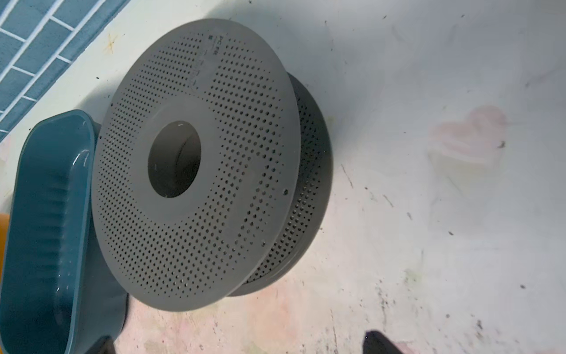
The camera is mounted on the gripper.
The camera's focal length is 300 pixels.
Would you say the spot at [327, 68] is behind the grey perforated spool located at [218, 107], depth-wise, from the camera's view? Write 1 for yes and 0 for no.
1
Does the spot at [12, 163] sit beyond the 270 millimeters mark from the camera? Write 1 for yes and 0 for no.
1
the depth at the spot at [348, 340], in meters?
0.209 meters
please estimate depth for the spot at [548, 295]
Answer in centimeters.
17.6 centimeters
